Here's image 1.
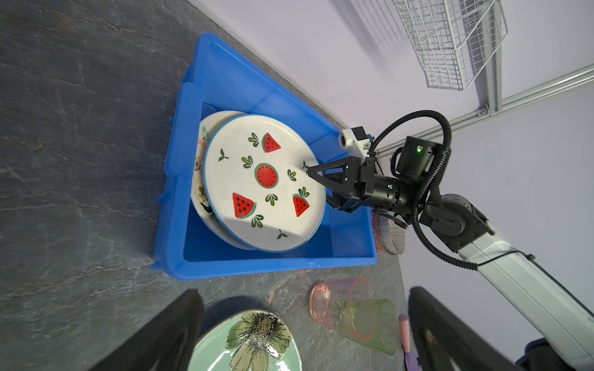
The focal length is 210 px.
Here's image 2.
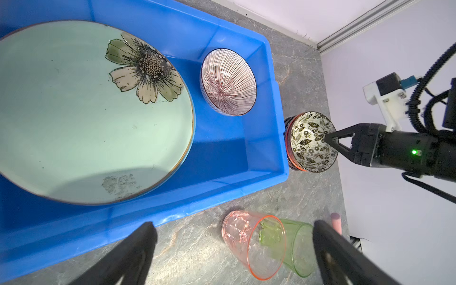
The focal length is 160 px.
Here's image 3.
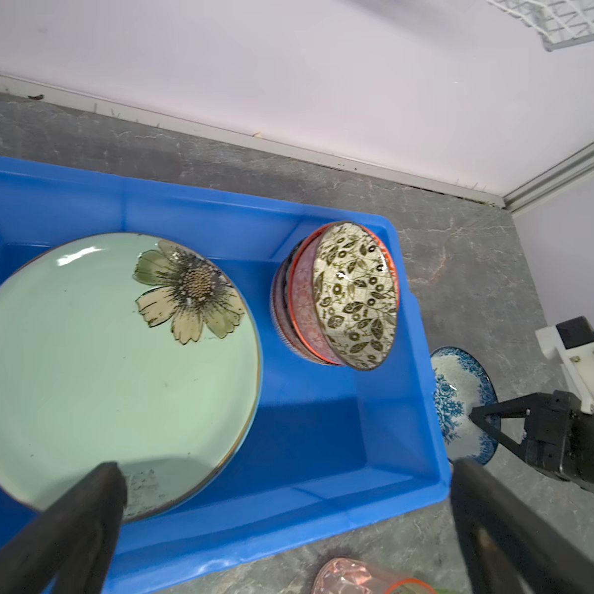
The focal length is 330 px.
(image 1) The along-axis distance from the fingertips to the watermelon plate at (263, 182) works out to 9 inches.
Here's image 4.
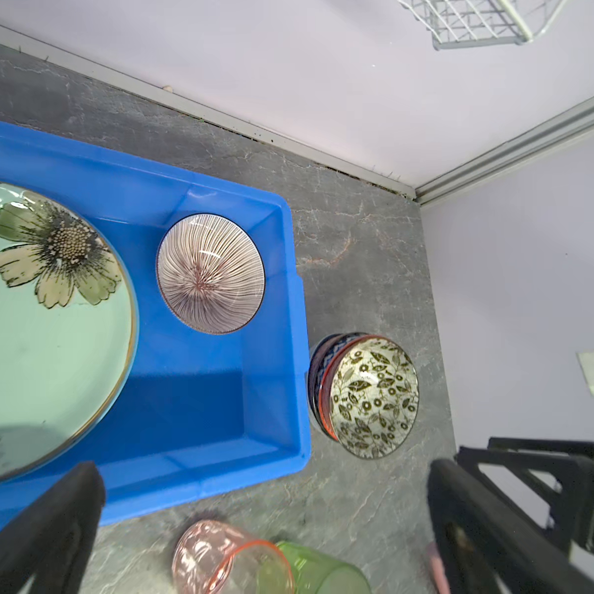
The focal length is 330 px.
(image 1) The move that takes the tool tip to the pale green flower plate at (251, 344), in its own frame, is 3 inches left, 8 inches down and 4 inches forward.
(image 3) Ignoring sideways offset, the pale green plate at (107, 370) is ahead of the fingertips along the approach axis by 6 inches.
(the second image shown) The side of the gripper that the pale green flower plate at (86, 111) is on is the left.
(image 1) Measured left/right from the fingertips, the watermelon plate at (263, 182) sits 2 inches left.
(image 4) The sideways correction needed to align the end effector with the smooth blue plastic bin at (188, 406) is 3 inches left.
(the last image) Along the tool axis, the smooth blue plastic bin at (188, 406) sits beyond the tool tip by 8 inches.
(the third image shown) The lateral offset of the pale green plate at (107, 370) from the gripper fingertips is 5 inches left.
